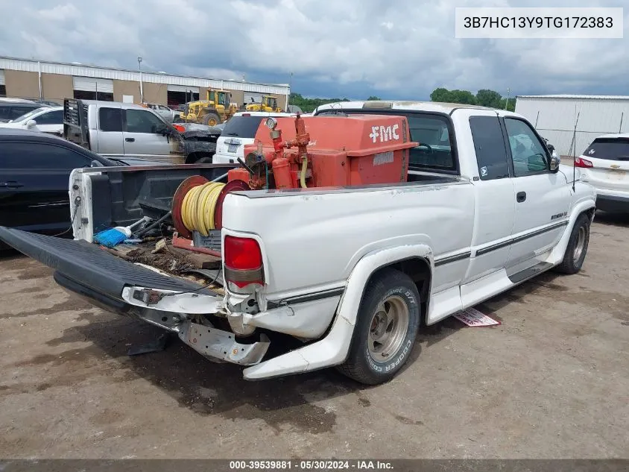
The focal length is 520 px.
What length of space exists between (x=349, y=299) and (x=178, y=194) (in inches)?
64.3

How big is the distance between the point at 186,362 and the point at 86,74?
5336 cm

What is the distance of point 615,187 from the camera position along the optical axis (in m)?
10.1

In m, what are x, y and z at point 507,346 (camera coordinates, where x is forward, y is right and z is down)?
(4.42, 1.63, 0.93)

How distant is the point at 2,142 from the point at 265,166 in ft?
13.7

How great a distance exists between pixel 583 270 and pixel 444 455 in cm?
495

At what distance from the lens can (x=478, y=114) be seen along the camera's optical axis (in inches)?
181

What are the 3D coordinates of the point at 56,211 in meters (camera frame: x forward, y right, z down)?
(6.38, -3.14, -0.30)

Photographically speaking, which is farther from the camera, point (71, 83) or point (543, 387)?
point (71, 83)

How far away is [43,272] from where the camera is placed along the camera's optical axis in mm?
5955

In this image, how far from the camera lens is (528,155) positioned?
5194 millimetres

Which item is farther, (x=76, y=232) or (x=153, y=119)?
(x=153, y=119)

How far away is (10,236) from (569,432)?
389 centimetres

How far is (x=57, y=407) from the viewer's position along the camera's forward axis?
325cm

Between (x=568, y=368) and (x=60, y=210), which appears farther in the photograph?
(x=60, y=210)

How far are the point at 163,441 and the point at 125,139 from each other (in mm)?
9619

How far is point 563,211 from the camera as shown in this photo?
18.7ft

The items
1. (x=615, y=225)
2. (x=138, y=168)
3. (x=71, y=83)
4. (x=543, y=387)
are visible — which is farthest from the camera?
(x=71, y=83)

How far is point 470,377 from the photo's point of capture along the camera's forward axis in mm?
3857

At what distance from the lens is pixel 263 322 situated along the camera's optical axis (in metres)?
2.82

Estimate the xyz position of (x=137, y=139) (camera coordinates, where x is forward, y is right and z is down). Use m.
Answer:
(11.56, -3.90, -2.14)

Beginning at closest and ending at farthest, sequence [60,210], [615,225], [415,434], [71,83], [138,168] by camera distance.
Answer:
[415,434] → [138,168] → [60,210] → [615,225] → [71,83]

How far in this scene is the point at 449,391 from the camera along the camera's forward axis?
364 centimetres
